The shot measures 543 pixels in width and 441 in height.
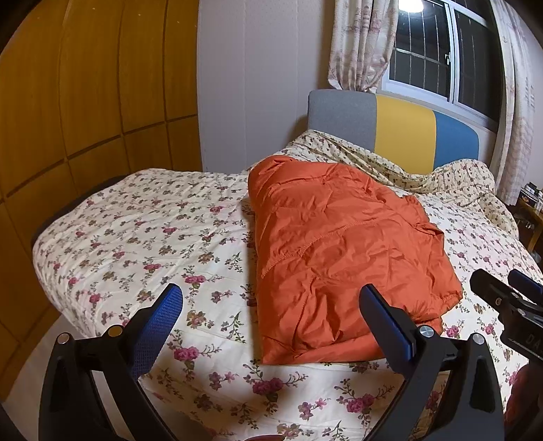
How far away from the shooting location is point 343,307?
0.571ft

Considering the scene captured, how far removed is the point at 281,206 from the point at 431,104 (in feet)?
5.176

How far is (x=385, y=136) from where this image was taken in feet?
3.294

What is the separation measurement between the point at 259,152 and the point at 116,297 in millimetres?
1605

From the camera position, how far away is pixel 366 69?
98.1 cm

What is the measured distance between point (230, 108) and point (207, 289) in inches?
66.25

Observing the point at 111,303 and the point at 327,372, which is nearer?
the point at 327,372

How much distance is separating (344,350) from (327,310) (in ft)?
0.165

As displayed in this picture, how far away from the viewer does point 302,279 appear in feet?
0.649

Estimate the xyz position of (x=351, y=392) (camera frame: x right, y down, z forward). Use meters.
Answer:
(0.087, 0.186, 0.166)

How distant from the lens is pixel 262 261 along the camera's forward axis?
24.2 cm

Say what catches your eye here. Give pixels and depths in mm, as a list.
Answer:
- bed [138, 244]: 364 mm
- orange jacket [341, 251]: 206 mm

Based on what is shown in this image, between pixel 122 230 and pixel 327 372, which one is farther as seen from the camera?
pixel 122 230

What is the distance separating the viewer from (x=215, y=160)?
6.236 feet

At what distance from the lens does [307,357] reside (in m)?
0.178

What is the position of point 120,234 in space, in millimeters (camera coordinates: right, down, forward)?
(-337, 28, 395)

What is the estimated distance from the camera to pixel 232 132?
5.586ft

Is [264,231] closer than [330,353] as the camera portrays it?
No
